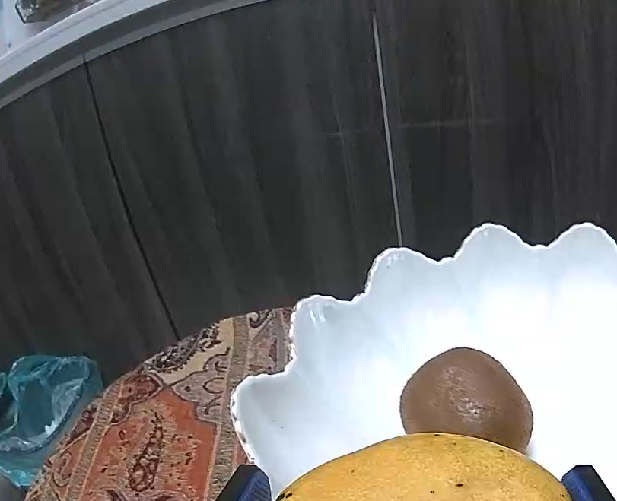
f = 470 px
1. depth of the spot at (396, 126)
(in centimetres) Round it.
Close to 60 cm.
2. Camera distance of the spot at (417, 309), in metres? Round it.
Roughly 0.26 m.
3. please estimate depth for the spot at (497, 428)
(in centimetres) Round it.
Roughly 17 cm from the viewpoint.
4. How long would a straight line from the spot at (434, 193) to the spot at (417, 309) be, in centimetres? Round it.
Straight line: 41 cm.
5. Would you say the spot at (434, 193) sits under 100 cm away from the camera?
Yes.
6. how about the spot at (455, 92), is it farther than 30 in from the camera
No.
